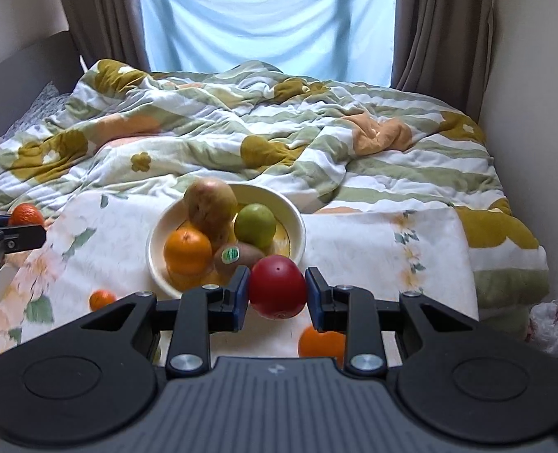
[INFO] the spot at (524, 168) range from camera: 756 millimetres
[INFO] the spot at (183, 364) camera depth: 59 millimetres
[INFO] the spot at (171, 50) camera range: 1398 millimetres
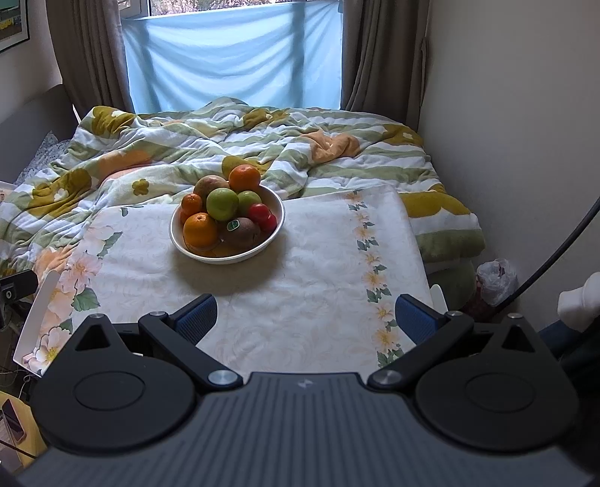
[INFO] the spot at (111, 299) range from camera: 355 millimetres
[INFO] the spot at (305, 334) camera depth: 340 millimetres
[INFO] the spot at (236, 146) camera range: 1068 millimetres
